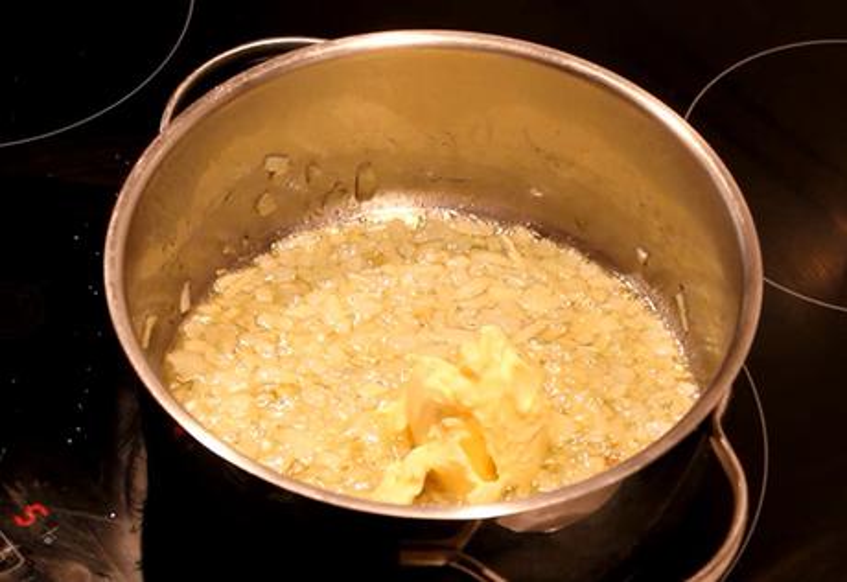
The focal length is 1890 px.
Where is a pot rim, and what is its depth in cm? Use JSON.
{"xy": [479, 46], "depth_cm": 65.1}
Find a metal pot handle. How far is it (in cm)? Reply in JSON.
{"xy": [227, 59], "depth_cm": 64.3}
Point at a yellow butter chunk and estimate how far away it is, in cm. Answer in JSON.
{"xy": [472, 426], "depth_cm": 58.1}
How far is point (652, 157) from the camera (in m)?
0.648
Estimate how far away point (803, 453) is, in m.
0.617
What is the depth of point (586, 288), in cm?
67.9
